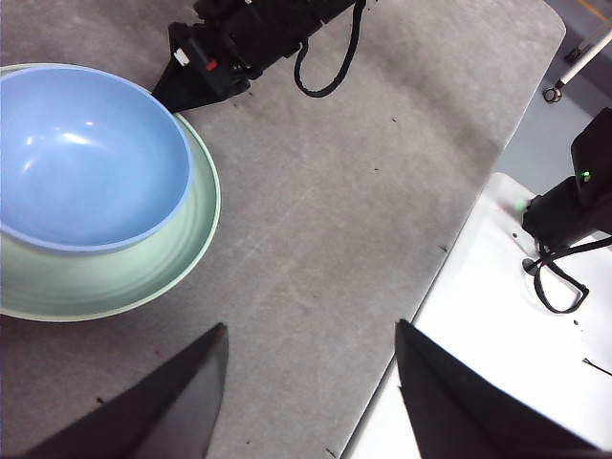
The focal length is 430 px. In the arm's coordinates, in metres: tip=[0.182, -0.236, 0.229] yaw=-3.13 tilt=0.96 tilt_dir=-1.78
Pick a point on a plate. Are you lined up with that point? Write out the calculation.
Plate: pixel (142, 277)
Going straight down, the gripper lands at: (225, 436)
Offset right in the image ≈ -0.069 m
Offset up in the image ≈ 0.089 m
Image right, in the arm's axes = (cos(yaw), sin(yaw)) = (cos(-3.13), sin(-3.13)) = (-1.000, -0.012)
Image up, in the arm's axes = (-sin(yaw), cos(yaw)) = (0.012, -1.000)
Move = offset right × image right + offset up × image up = -0.069 × (-1.000, -0.012) + 0.089 × (0.012, -1.000) = (0.070, -0.088) m
Goal = tip + move = (0.182, -0.236) + (0.070, -0.088) = (0.252, -0.324) m
Length of the move = √(0.070² + (-0.088)²) = 0.112 m
Lined up (within 0.02 m)? 0.112 ≥ 0.02, so no
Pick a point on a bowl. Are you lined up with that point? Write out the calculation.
Bowl: pixel (86, 158)
Going straight down, the gripper lands at: (225, 436)
Offset right in the image ≈ -0.121 m
Offset up in the image ≈ 0.167 m
Image right, in the arm's axes = (cos(yaw), sin(yaw)) = (cos(-3.13), sin(-3.13)) = (-1.000, -0.012)
Image up, in the arm's axes = (-sin(yaw), cos(yaw)) = (0.012, -1.000)
Move = offset right × image right + offset up × image up = -0.121 × (-1.000, -0.012) + 0.167 × (0.012, -1.000) = (0.123, -0.166) m
Goal = tip + move = (0.182, -0.236) + (0.123, -0.166) = (0.305, -0.402) m
Length of the move = √(0.123² + (-0.166)²) = 0.207 m
Lined up (within 0.02 m)? 0.207 ≥ 0.02, so no
